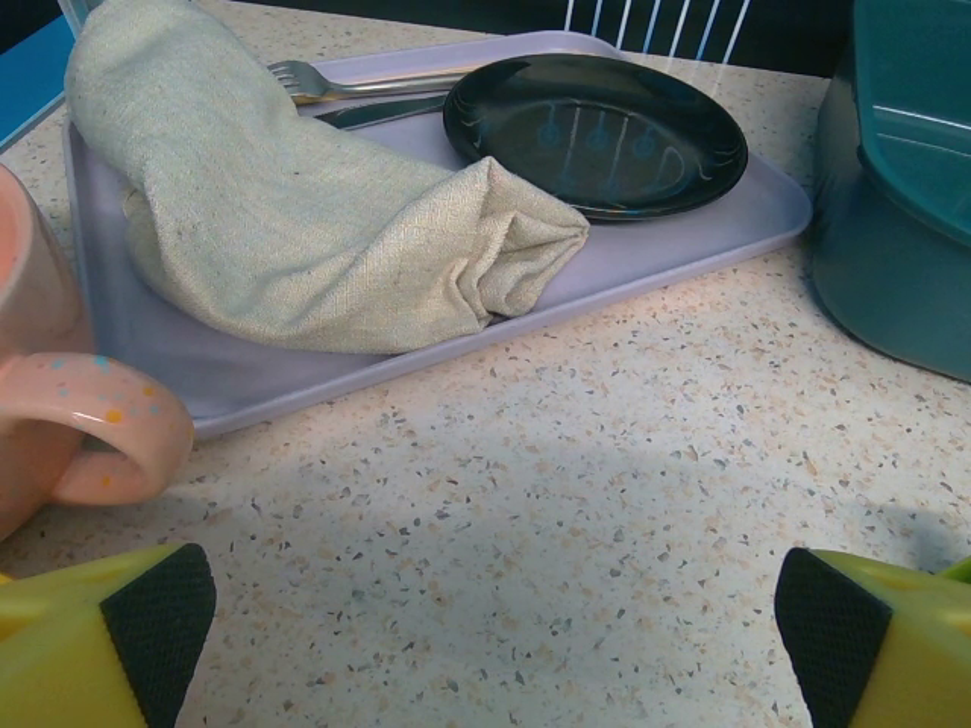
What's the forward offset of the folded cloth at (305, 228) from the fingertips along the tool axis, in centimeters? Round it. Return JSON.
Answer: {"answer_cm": 16}
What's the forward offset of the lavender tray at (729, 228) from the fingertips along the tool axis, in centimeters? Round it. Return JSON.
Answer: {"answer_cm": 21}
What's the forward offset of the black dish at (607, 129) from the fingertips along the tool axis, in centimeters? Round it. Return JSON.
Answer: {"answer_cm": 27}
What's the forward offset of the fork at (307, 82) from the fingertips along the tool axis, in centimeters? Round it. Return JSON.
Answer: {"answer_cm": 27}
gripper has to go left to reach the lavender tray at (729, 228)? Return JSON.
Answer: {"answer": false}
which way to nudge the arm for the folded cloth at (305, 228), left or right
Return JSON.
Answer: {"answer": "left"}
